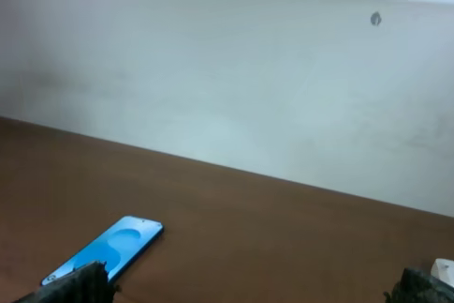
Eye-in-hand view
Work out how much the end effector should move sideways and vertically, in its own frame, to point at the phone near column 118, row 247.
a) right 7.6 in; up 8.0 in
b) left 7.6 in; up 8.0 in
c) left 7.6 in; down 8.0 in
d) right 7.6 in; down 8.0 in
c

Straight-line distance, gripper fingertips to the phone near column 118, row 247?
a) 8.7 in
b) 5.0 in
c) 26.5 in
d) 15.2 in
d

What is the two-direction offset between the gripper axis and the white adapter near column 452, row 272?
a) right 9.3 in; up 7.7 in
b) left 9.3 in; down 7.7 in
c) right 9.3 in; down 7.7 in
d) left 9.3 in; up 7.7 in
c

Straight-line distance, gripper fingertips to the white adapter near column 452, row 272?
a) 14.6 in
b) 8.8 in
a

